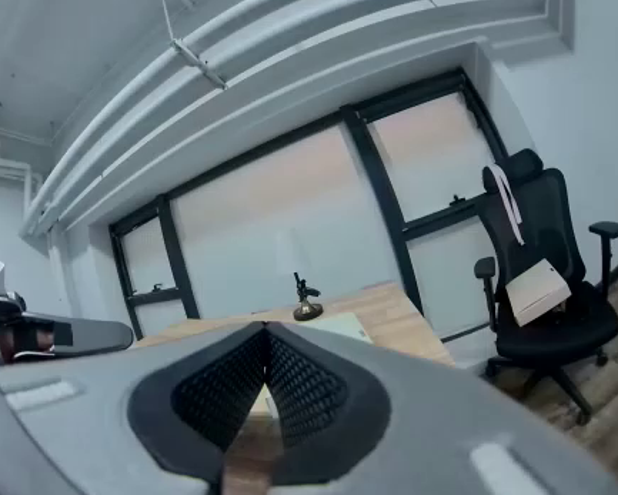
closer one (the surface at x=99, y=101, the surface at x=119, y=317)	surface at x=99, y=101
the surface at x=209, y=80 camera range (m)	0.81
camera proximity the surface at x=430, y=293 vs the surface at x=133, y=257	surface at x=430, y=293
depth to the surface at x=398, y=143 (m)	1.23
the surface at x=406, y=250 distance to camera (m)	1.26
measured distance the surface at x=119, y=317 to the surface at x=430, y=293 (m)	2.80
